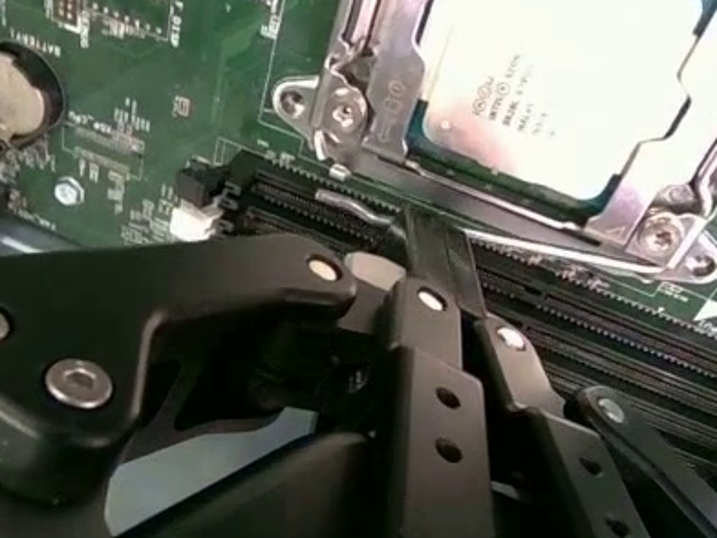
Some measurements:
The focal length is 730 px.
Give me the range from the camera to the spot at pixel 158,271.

9.6 centimeters.

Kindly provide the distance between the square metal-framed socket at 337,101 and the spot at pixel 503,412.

7.6 centimeters.

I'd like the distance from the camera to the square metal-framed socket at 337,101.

15.2 centimeters.

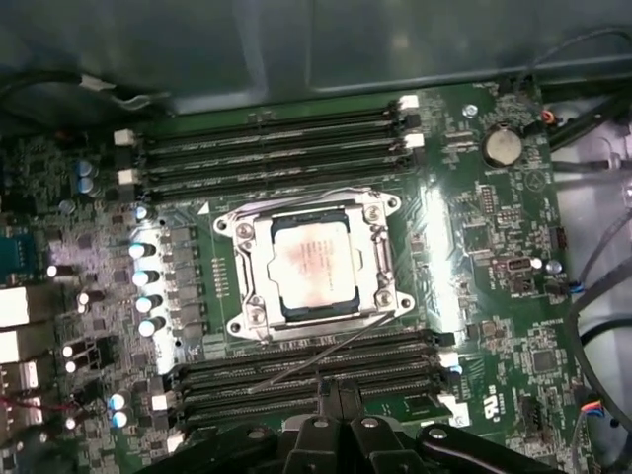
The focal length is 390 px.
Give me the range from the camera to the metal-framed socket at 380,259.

21.4 centimeters.

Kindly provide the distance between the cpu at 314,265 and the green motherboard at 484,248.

9.8 centimeters.

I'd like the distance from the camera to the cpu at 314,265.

21.0 centimeters.

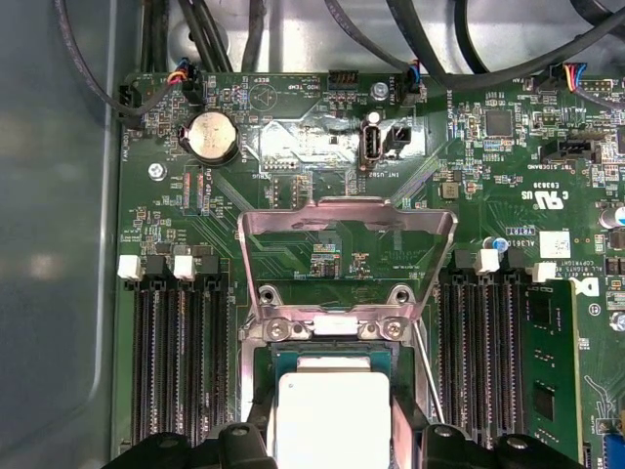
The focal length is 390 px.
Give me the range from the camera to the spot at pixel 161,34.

18.4 centimeters.

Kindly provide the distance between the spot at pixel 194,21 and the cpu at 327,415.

18.1 centimeters.

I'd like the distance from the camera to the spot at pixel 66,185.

13.2 centimeters.

